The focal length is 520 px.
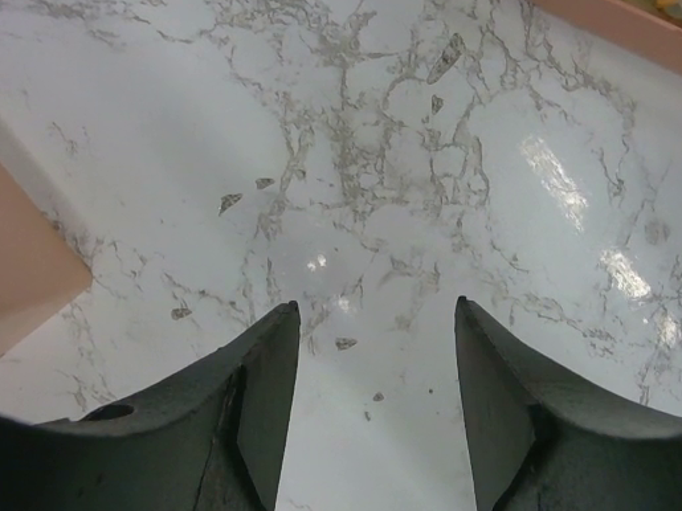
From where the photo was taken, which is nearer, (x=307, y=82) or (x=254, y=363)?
(x=254, y=363)

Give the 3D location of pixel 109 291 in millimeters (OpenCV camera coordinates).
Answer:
(-118, 19, 274)

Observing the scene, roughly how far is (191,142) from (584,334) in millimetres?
220

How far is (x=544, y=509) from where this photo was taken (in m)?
0.07

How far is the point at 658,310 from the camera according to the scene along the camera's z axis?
25.3 cm

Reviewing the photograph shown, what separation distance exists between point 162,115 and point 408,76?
0.12 m

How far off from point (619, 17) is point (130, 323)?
27.0cm

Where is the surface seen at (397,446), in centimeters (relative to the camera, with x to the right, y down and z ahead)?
(3.0, 10.1, 27.4)

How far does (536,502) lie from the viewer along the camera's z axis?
71 mm

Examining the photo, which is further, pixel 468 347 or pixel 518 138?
pixel 518 138

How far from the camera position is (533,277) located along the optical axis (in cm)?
25.5

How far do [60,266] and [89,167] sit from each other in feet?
0.17

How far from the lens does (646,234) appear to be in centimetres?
24.8

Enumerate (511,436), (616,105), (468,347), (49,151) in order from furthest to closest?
(49,151), (616,105), (468,347), (511,436)

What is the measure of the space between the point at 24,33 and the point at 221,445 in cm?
26.2

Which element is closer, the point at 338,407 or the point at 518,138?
the point at 518,138

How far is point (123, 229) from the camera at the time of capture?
0.882 feet

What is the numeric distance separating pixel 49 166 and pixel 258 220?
0.352ft

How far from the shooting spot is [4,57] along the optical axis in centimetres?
26.1

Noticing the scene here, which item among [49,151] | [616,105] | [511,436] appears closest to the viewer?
[511,436]

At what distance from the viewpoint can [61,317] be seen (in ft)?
0.91

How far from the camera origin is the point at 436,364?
0.873 ft

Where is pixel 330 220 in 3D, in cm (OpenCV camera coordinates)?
(-0.5, -1.7, 26.0)
